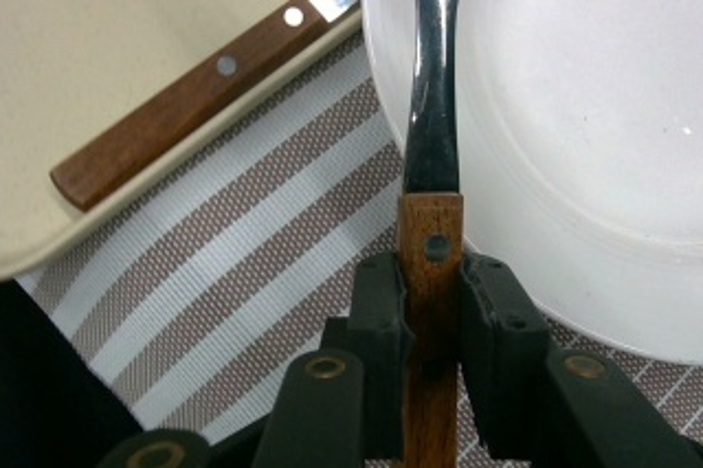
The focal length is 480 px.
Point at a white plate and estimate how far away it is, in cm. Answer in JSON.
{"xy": [673, 165], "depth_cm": 17.3}
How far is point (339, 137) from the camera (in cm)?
16.3
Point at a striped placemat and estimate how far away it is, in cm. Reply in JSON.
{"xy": [231, 264], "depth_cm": 15.2}
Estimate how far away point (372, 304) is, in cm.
8.1
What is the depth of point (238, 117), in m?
0.148
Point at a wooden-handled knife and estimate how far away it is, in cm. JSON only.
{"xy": [196, 99], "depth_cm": 14.4}
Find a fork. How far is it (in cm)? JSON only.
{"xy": [429, 227], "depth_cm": 9.2}
